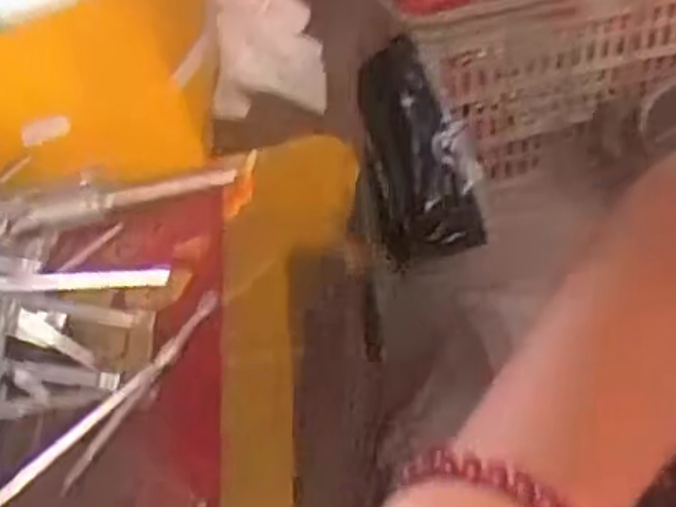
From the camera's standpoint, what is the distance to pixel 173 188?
42.1 cm

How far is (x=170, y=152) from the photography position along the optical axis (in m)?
0.415

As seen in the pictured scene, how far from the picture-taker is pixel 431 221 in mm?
983

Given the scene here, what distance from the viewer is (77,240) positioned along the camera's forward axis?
1.363 feet

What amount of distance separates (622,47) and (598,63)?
3.3 cm

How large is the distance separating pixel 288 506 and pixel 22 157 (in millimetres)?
185

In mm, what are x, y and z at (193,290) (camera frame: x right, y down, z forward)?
(-56, 15, 377)

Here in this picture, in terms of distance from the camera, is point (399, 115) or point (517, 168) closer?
point (399, 115)

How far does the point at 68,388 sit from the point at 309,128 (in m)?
0.174

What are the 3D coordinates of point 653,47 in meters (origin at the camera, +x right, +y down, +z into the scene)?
(0.381, -0.248, 1.124)

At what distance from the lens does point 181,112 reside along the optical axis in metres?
0.404

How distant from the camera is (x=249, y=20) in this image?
0.470 m

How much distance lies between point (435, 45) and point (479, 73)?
0.262ft

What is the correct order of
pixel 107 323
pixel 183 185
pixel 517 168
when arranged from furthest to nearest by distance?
pixel 517 168 > pixel 183 185 > pixel 107 323

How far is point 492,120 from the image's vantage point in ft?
3.776

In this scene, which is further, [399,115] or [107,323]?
[399,115]

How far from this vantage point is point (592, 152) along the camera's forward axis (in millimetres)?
1210

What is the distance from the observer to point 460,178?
3.252 feet

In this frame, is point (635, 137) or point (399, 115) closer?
point (399, 115)

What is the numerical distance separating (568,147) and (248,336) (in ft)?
2.981

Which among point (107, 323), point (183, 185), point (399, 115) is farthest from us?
point (399, 115)

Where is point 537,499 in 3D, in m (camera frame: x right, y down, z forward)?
(0.055, 0.068, 0.254)

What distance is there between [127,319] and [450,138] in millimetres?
667
